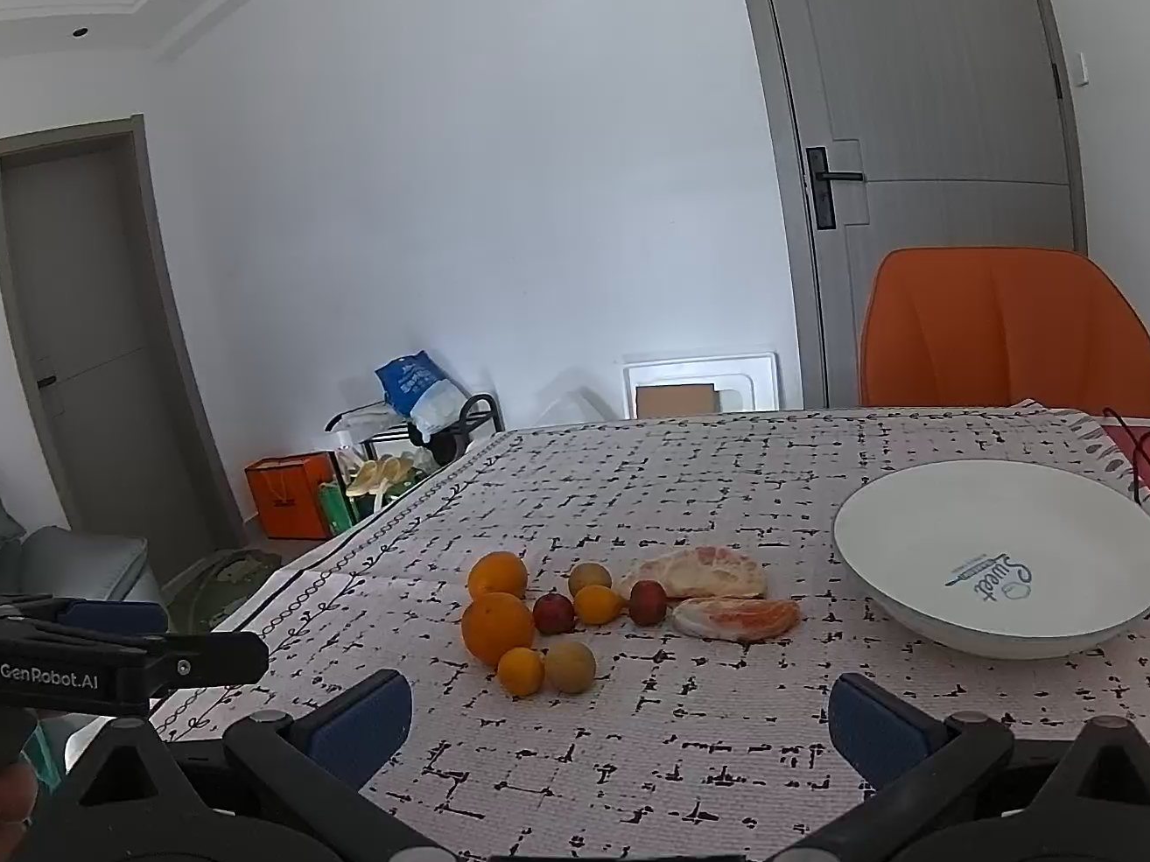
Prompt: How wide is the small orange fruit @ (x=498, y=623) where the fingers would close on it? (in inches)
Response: About 1.6in

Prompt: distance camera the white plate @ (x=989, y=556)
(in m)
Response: About 0.355m

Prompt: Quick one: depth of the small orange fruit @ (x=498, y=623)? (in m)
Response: About 0.346m

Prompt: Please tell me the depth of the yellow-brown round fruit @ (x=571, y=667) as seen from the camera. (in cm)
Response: About 32.0cm

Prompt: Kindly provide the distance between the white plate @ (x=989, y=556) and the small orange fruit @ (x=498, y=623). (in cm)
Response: About 29.5cm

